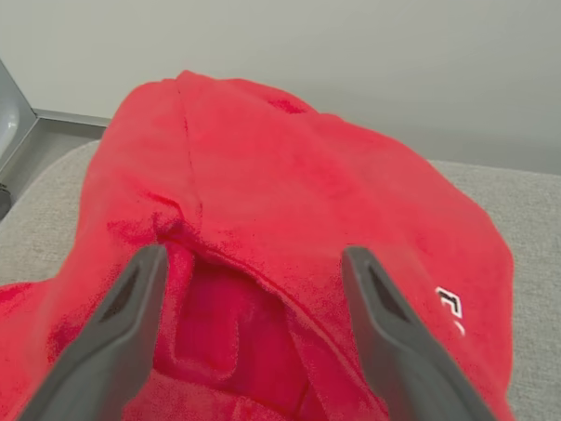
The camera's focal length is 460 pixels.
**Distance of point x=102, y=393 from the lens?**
I'd estimate 68 mm.

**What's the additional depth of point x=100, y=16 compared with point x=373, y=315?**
484 mm, approximately.

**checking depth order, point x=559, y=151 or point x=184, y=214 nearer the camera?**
Point x=184, y=214 is in front.

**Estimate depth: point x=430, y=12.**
The camera is 465 mm from point x=430, y=12.

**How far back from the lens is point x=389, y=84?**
Maybe 548 mm.

